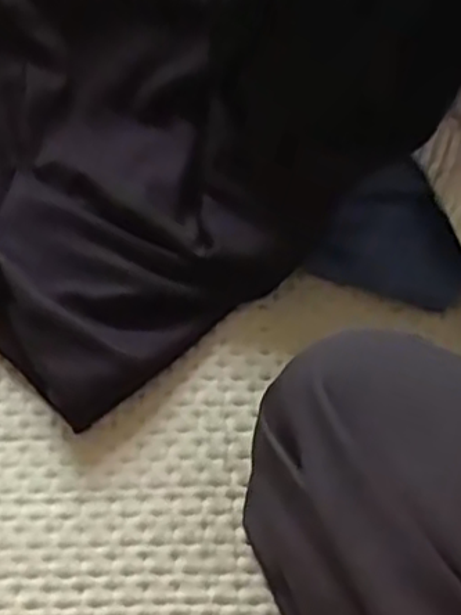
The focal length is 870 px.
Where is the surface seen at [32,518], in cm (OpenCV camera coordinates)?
(-11.2, 11.9, 47.5)

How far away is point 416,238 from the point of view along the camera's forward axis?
53.3cm

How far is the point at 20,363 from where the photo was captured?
1.696 ft

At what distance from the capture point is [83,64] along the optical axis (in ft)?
1.956

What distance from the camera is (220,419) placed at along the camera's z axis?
1.684ft

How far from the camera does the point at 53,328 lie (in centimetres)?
50.1

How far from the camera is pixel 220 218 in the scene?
0.540m

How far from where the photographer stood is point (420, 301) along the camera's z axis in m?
0.552

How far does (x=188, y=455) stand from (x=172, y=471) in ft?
0.046

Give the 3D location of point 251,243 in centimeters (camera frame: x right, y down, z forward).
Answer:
(1.2, -3.8, 54.3)

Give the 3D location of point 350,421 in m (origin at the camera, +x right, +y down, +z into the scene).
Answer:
(0.055, 0.053, 0.399)

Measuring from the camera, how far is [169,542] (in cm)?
47.6

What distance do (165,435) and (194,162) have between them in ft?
0.571

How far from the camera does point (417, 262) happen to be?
537 millimetres

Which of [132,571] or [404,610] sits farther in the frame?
[132,571]

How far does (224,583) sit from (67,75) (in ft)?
1.164

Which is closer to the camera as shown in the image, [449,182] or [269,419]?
[269,419]

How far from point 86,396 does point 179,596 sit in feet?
0.402

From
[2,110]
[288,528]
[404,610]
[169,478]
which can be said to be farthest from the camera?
[2,110]

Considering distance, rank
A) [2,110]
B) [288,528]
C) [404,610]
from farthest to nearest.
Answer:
[2,110] → [288,528] → [404,610]

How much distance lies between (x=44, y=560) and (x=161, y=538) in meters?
0.066

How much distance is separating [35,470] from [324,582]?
0.185 m

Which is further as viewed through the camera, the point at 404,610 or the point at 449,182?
the point at 449,182
